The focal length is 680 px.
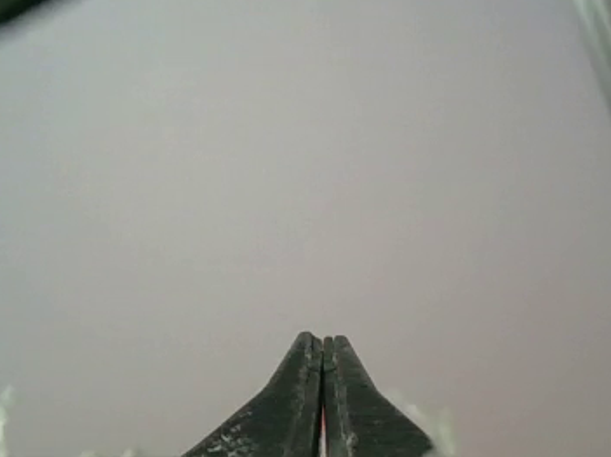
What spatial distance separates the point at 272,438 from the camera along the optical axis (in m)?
0.09

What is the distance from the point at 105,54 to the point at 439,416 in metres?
0.64

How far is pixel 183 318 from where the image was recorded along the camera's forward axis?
3.040 feet

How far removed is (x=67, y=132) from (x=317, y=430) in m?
0.87

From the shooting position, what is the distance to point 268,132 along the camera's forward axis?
2.794ft

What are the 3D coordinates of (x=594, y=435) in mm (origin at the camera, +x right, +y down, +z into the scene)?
(384, 275, 872)

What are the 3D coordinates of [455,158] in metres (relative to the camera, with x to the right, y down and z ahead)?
(0.183, -0.084, 0.826)

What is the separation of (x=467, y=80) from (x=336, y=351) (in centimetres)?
72.4

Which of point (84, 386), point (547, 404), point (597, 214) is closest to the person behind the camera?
point (597, 214)

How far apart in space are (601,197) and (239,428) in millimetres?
809

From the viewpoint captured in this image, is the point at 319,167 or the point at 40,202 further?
the point at 40,202

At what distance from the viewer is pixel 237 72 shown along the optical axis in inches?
33.09

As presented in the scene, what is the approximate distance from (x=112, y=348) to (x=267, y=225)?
0.957 feet

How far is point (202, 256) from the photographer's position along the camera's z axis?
0.90m

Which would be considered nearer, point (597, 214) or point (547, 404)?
point (597, 214)

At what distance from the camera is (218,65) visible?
33.14 inches

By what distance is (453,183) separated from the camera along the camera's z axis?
0.83 metres

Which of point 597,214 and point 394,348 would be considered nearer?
point 597,214

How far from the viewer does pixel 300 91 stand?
83.5 centimetres

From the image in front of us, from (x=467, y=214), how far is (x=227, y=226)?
30.7 cm

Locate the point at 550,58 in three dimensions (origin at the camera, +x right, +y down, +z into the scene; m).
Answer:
(0.285, -0.198, 0.785)

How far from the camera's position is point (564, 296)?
84.1 centimetres

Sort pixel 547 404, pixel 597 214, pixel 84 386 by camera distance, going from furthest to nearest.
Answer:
pixel 84 386 > pixel 547 404 > pixel 597 214
